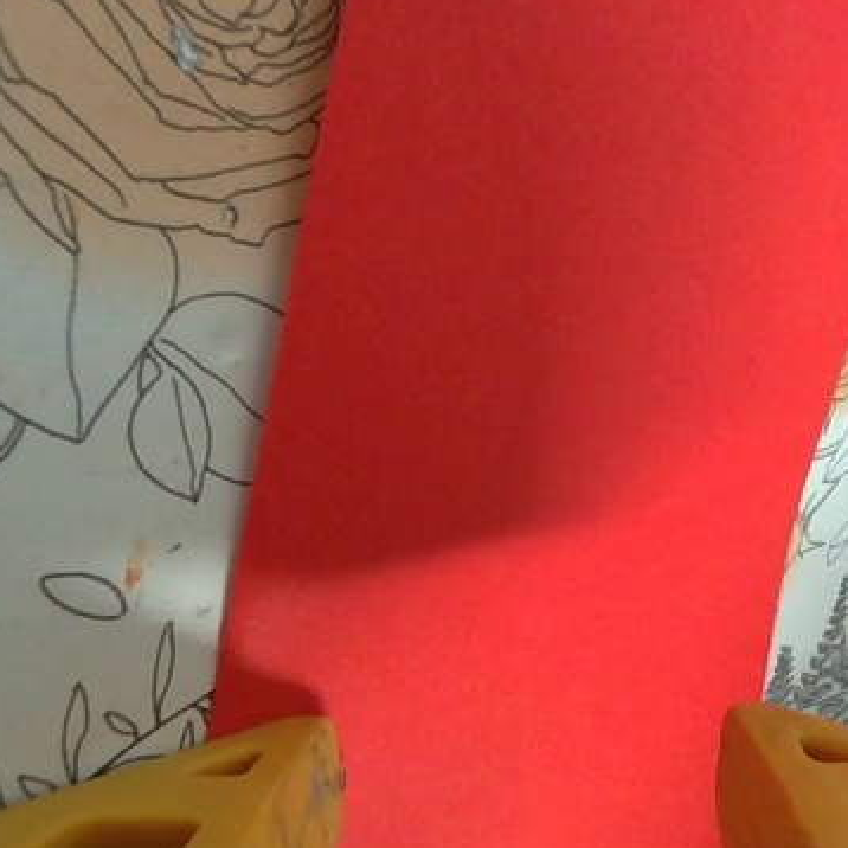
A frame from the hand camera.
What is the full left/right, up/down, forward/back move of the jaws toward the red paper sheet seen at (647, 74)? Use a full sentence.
It's 1.1 cm to the right, 6.2 cm up and 2.6 cm forward.

